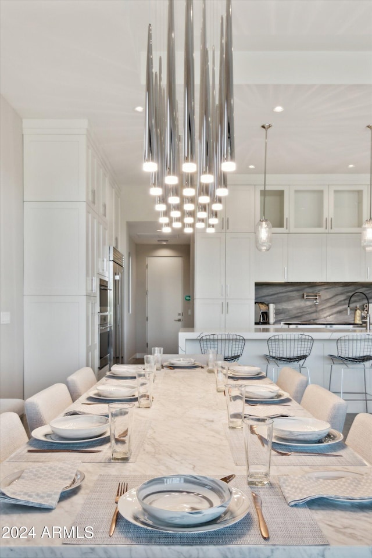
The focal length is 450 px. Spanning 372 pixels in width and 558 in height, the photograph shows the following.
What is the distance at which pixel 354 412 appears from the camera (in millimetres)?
4488

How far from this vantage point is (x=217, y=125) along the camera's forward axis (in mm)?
2168

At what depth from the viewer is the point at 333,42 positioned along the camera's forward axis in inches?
121

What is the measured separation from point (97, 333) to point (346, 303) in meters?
3.71

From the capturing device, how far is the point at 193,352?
14.5 ft

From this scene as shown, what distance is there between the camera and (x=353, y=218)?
246 inches

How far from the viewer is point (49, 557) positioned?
0.78m

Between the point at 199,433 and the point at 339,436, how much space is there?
1.39 feet

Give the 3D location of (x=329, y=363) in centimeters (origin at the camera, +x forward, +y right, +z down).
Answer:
(446, 141, 83)

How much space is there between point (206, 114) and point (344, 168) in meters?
4.58

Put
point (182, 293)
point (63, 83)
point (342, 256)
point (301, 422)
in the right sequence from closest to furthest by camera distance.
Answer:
1. point (301, 422)
2. point (63, 83)
3. point (342, 256)
4. point (182, 293)

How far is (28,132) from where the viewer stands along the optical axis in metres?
4.21

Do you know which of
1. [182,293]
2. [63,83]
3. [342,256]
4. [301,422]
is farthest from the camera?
[182,293]

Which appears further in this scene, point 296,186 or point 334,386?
point 296,186

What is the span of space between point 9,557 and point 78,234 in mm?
3649

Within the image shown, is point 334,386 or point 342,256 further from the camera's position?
point 342,256

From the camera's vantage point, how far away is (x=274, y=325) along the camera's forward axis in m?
5.88

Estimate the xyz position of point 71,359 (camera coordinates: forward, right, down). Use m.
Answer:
(4.23, -1.07, 0.75)

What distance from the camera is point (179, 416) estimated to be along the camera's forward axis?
163cm

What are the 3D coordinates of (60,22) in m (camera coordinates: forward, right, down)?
(2.71, -0.75, -1.54)

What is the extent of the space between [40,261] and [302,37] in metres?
2.84

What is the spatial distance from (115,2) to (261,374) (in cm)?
223

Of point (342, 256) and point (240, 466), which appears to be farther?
point (342, 256)
